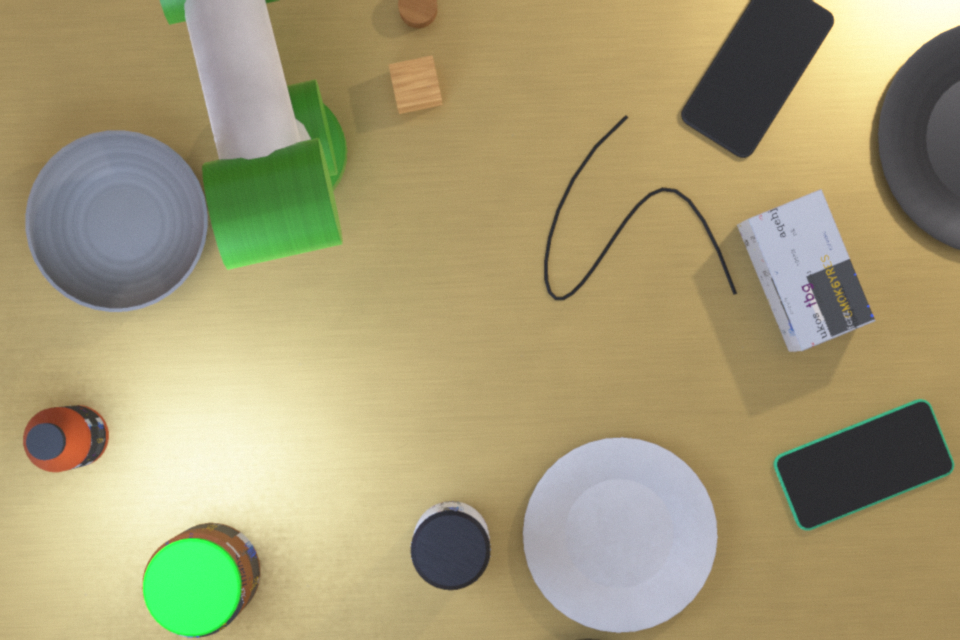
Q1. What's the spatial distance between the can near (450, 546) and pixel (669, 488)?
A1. I'd say 0.23 m.

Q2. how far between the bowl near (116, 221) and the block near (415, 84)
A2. Somewhere around 0.29 m.

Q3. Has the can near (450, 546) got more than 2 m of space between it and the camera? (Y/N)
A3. N

